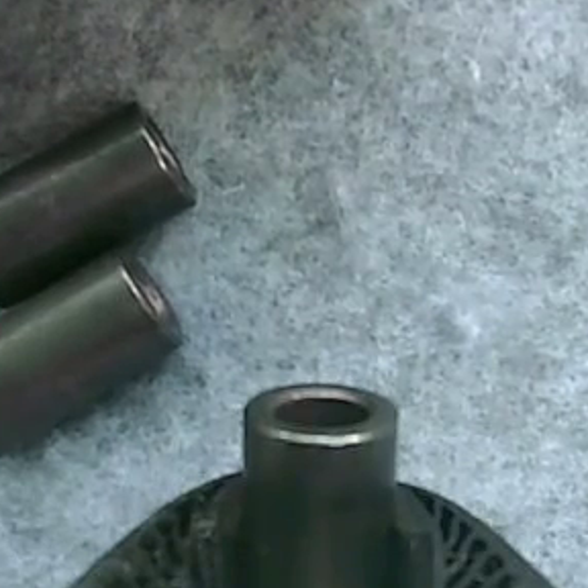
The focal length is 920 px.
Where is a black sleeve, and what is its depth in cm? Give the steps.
Pixel: (313, 503)
Opposite edges: (240, 538), (397, 548)
Size in pixels = √((397 − 240)² + (548 − 538)²) = 157 px
True size ≈ 1.9 cm
Depth = focal length × true size / size in pixels = 920 × 1.9 / 157 = 11.1 cm
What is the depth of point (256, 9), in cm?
15.2
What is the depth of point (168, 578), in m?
0.103
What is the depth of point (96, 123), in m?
0.142
